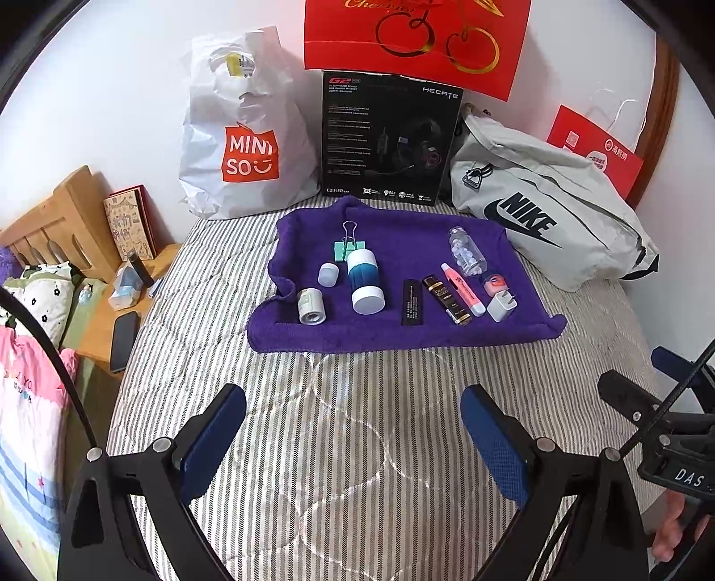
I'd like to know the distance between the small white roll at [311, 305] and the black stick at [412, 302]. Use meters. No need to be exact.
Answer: 0.12 meters.
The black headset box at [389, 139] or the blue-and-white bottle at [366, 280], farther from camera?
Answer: The black headset box.
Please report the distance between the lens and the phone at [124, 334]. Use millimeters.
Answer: 457 millimeters.
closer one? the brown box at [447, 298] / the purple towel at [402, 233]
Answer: The brown box.
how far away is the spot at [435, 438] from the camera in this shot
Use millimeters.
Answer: 242 millimeters.
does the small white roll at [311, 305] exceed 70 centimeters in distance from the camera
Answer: No.
